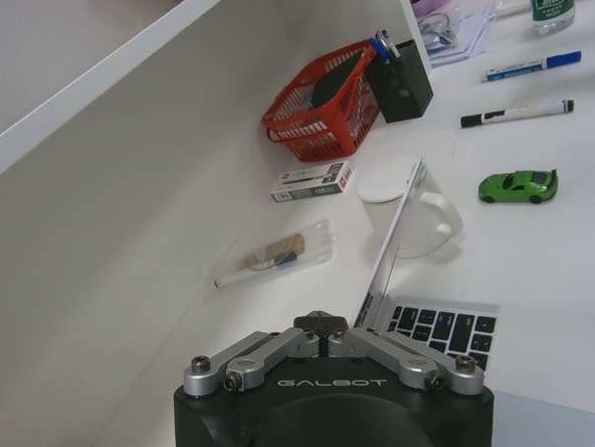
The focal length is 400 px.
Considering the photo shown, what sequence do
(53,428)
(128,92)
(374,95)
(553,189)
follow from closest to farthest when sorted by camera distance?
(553,189) < (53,428) < (128,92) < (374,95)

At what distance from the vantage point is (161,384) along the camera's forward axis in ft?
1.78

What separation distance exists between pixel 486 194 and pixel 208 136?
0.44 meters

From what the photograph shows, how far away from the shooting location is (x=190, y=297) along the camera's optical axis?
0.64 metres

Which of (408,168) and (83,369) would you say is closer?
(408,168)

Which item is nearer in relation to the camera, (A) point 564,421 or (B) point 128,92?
(A) point 564,421

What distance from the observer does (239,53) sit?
28.82 inches

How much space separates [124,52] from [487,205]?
0.42 meters

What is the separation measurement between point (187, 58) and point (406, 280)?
486mm

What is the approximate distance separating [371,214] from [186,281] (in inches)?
13.05

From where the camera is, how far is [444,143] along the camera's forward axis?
1.997 ft

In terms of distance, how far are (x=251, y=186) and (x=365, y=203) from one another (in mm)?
338

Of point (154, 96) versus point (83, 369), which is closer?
point (83, 369)

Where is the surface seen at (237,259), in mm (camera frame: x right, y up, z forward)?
(-99, -59, 657)

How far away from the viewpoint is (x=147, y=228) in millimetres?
585

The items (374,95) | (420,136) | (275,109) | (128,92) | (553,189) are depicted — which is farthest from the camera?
(275,109)

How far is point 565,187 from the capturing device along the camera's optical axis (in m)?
0.44

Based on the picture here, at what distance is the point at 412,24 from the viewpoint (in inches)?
29.15

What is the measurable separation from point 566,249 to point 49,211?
22.79 inches

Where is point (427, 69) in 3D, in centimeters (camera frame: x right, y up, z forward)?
(25.6, 30.2, 78.7)

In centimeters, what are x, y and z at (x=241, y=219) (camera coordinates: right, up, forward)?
(-10.2, 0.6, 72.7)

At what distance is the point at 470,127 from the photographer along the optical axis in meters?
0.60

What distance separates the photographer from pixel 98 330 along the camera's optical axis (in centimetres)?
52.8
